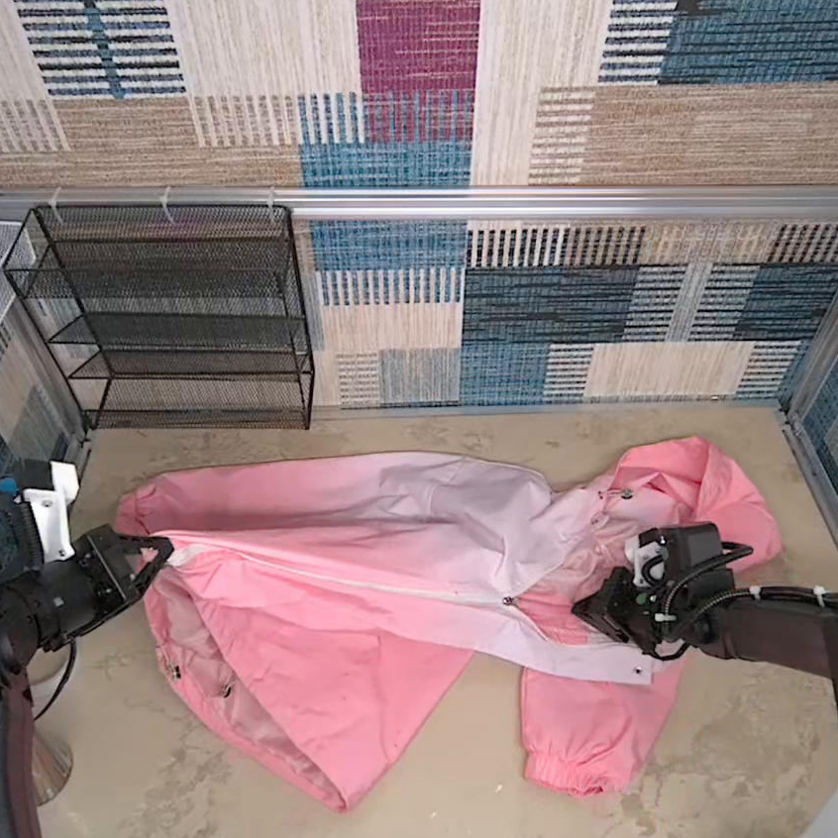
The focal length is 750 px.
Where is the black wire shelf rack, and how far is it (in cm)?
(158, 317), 111.9 cm
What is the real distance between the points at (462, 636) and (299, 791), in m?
0.253
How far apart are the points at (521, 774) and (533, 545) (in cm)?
27.9
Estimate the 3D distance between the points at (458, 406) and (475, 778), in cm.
61.7
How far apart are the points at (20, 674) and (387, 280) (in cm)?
75.6
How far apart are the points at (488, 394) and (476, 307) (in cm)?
17.1
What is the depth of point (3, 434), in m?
1.055
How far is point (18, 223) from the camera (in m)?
0.910
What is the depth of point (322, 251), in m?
1.041
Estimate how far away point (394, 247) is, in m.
1.037
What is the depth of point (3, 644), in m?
0.469
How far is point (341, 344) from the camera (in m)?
1.164
